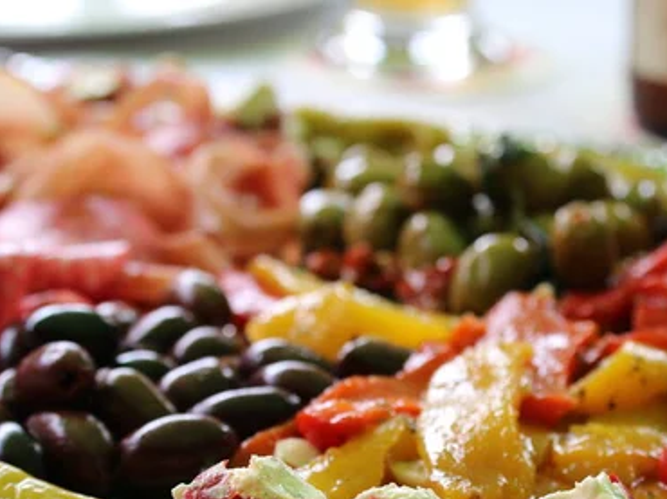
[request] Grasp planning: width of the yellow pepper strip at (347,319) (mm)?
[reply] 21 mm.
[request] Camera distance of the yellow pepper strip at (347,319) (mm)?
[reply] 636 mm.
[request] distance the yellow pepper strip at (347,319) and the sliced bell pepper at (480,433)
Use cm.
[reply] 9.2 cm.
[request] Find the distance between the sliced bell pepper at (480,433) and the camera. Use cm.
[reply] 55.6 cm.
